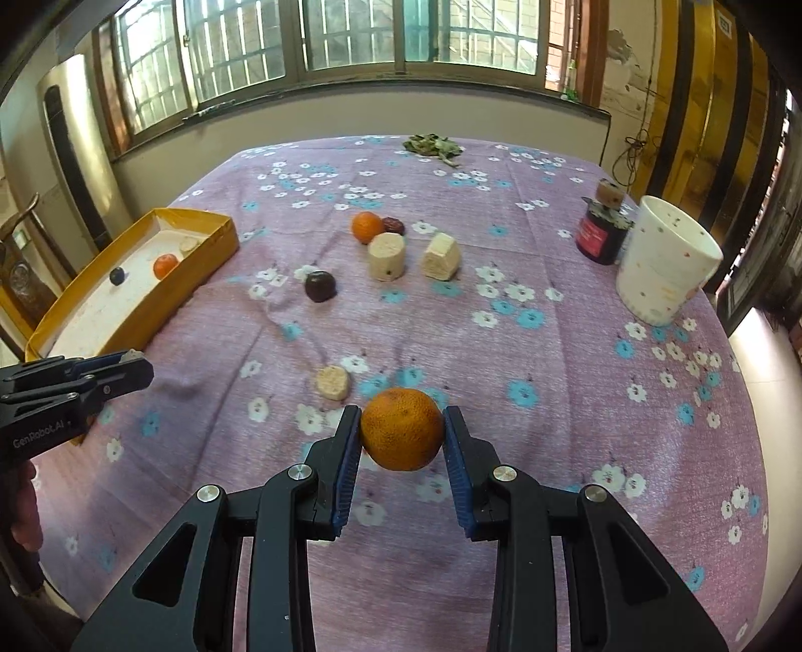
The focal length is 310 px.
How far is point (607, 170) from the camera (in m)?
1.037
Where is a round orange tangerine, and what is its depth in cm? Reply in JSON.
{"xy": [402, 429], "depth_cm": 10.2}
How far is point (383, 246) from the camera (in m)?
0.265
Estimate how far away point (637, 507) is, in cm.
13.6
